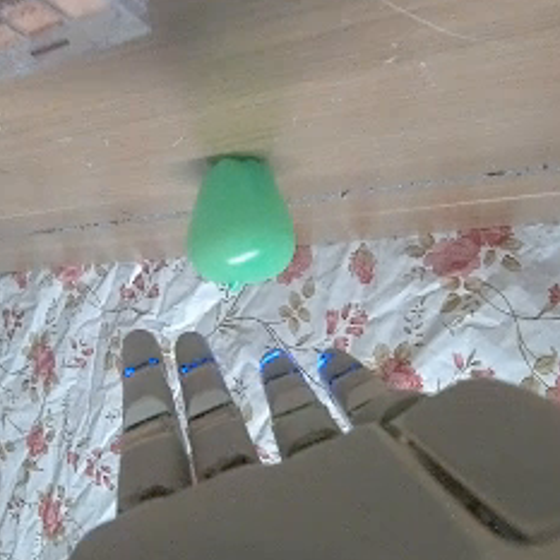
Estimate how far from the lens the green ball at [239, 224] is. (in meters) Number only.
0.329

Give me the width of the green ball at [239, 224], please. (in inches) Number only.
2.4

